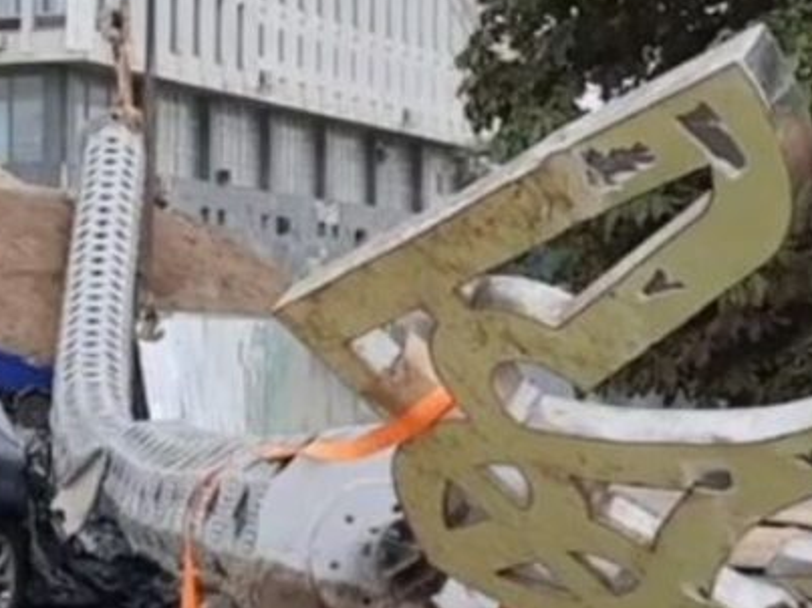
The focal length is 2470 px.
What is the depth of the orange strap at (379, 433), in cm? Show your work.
Endpoints: (295, 458), (449, 394)
True size ≈ 31.3 cm
Apparent size = sqrt((449 - 295)^2 + (458 - 394)^2) = 167 px
Depth = focal length * true size / apparent size = 2470 * 31.3 / 167 = 462.9 cm
